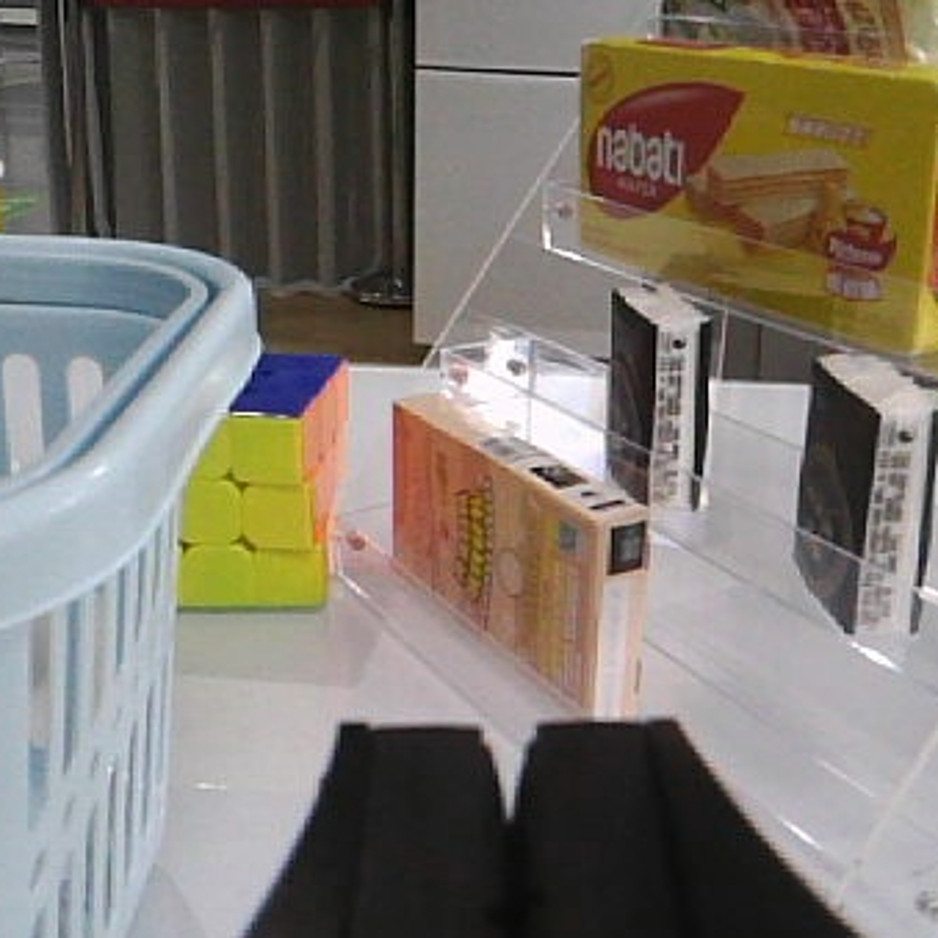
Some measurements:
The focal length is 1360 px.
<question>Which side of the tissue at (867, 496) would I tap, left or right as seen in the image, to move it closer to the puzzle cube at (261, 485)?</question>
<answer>right</answer>
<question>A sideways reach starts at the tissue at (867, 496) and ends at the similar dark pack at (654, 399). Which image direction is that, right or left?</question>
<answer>left</answer>
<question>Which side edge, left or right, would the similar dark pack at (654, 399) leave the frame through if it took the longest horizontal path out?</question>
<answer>left</answer>
